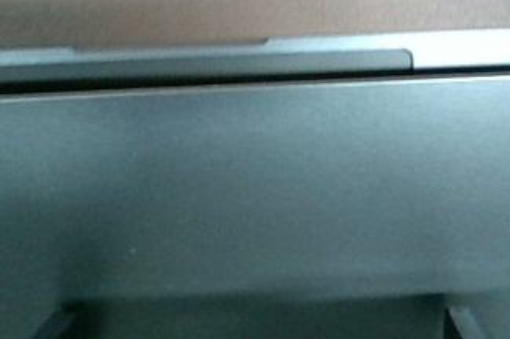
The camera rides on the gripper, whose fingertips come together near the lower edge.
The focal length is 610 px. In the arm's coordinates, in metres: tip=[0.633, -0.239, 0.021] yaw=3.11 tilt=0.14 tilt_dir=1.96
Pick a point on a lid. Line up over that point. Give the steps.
Lid: pixel (302, 182)
Spot straight below the gripper: (268, 322)
Offset right in the image ≈ 0.009 m
Offset up in the image ≈ 0.044 m
Image right, in the arm's axes = (cos(yaw), sin(yaw)) = (cos(3.11), sin(3.11)) = (-1.000, 0.032)
Image up, in the arm's axes = (-sin(yaw), cos(yaw)) = (-0.032, -1.000)
Move = offset right * image right + offset up * image up = 0.009 * (-1.000, 0.032) + 0.044 * (-0.032, -1.000) = (-0.010, -0.044) m
Goal = tip + move = (0.633, -0.239) + (-0.010, -0.044) = (0.623, -0.283) m
Distance to move = sqrt((-0.010)^2 + (-0.044)^2) = 0.045 m
Lined up before moving (within 0.02 m)? 0.045 >= 0.02, so no
